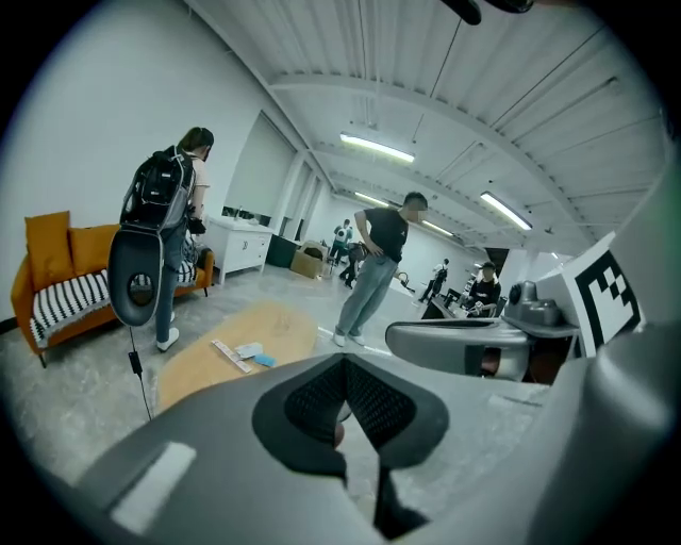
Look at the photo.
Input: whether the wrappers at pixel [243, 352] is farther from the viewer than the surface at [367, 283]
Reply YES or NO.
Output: NO
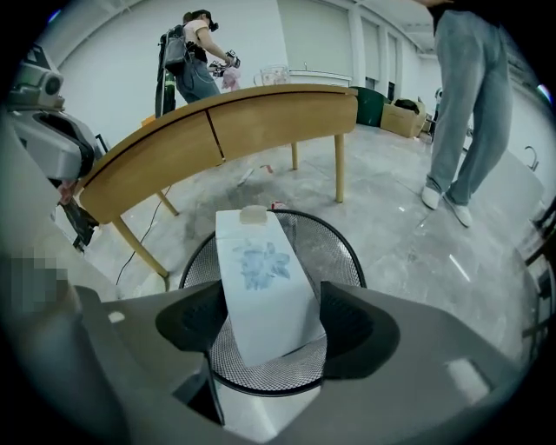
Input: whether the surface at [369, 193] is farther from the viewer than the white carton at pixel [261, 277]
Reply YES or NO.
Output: YES
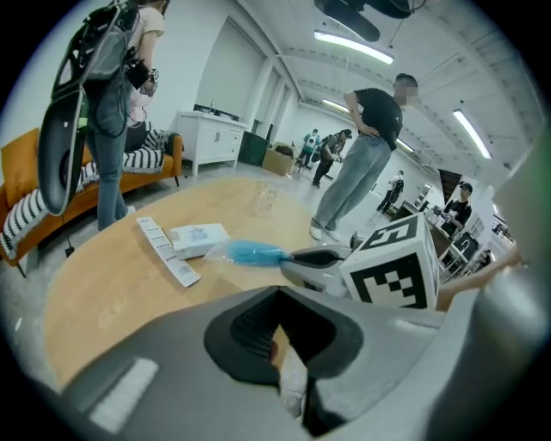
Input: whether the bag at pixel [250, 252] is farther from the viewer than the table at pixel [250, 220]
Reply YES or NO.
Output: NO
